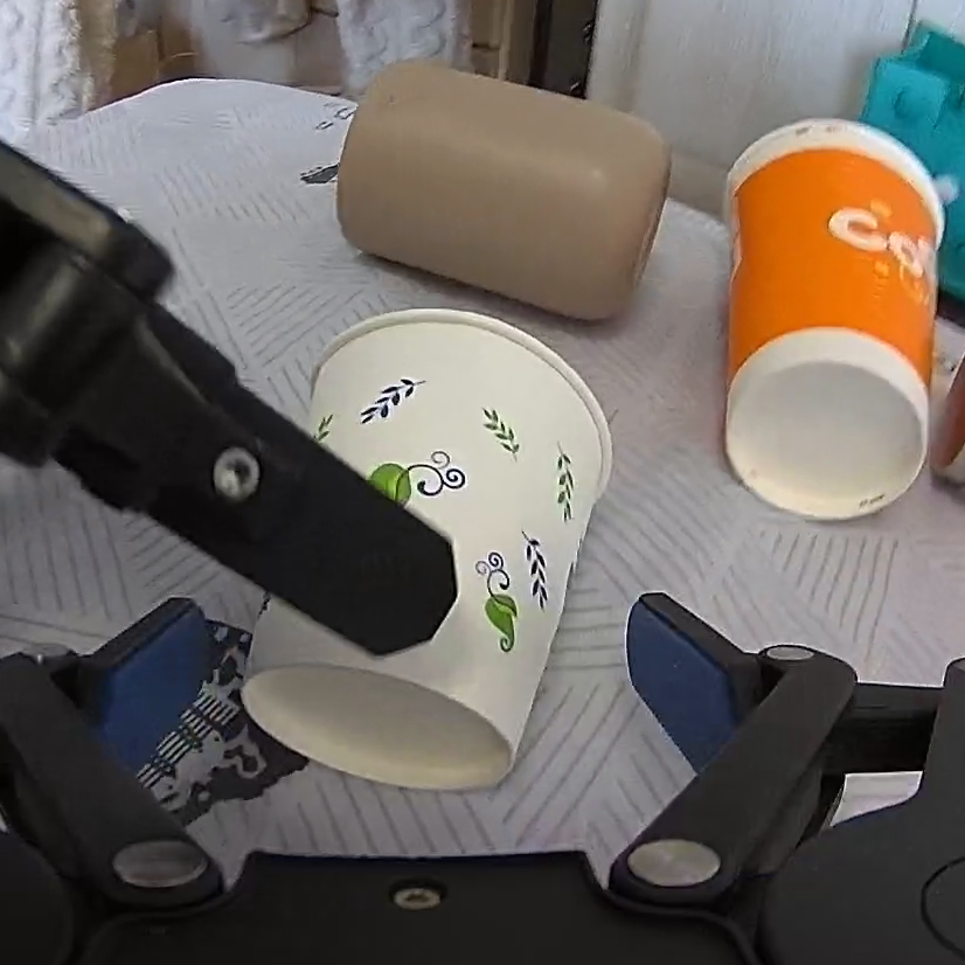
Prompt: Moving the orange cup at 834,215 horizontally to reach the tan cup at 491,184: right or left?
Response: left

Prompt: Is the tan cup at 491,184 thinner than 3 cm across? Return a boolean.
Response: false

